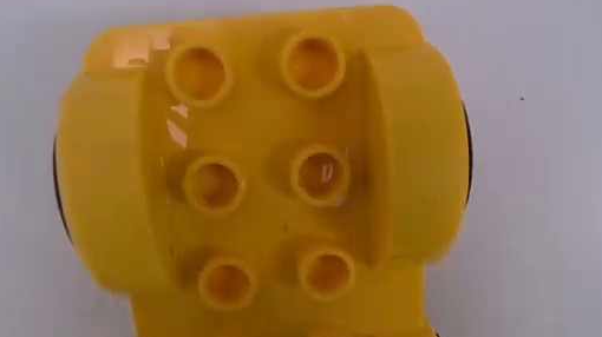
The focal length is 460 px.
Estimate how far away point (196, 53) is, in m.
0.066
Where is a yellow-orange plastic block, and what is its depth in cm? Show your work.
Location: (262, 170)
Opposite edges: (100, 282), (443, 252)
Apparent size = √((443 - 100)² + (282 - 252)²) = 344 px
True size ≈ 5.1 cm
Depth = focal length · true size / apparent size = 460 · 5.1 / 344 = 6.8 cm
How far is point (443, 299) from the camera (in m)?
0.109
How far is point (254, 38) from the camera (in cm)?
6.8
